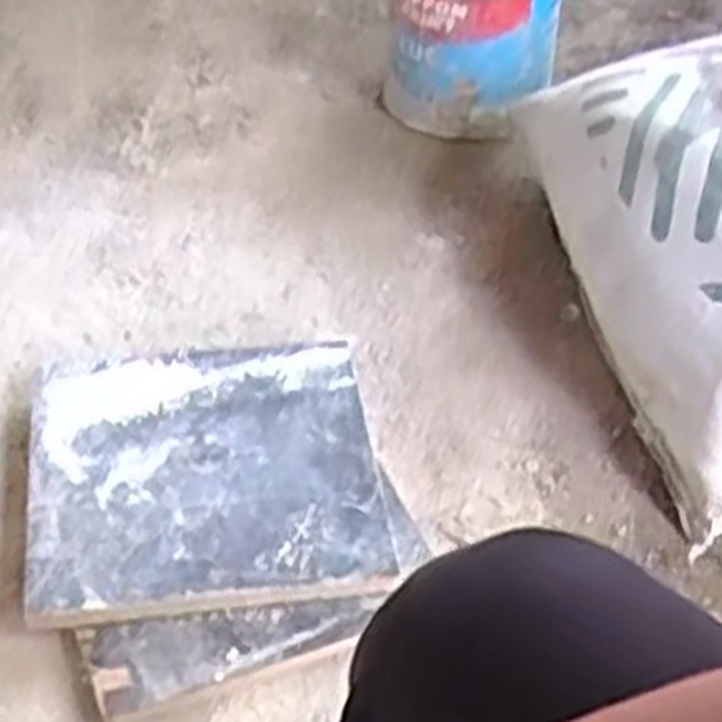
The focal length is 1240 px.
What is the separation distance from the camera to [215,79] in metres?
1.282

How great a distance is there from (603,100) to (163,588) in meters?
0.499

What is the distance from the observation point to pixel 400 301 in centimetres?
104.5

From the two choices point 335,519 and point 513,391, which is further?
point 513,391

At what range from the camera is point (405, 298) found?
104.7cm

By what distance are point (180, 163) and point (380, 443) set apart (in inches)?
15.33

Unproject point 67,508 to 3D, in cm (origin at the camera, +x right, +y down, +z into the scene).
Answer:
(-20.1, 10.1, 85.8)

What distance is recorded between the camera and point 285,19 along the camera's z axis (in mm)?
1371

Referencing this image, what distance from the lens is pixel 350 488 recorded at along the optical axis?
34.84 inches

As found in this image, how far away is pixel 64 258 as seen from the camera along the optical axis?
3.569 ft

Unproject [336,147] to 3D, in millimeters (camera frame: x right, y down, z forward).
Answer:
(-22, -202, 1189)

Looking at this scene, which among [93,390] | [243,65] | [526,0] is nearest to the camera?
[93,390]

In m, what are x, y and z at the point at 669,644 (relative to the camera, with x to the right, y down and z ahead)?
(0.095, 0.087, 0.373)

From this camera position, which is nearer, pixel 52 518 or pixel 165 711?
pixel 165 711

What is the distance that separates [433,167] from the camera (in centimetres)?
117.5

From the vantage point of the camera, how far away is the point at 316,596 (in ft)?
2.697

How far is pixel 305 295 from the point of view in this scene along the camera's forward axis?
1056mm

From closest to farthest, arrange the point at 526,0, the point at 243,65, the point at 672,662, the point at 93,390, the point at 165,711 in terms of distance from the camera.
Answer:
the point at 672,662, the point at 165,711, the point at 93,390, the point at 526,0, the point at 243,65

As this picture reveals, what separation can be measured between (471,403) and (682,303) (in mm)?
189

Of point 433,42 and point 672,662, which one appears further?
point 433,42

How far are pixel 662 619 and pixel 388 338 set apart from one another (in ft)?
2.152

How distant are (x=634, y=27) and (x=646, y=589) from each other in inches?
42.82

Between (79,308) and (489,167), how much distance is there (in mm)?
403
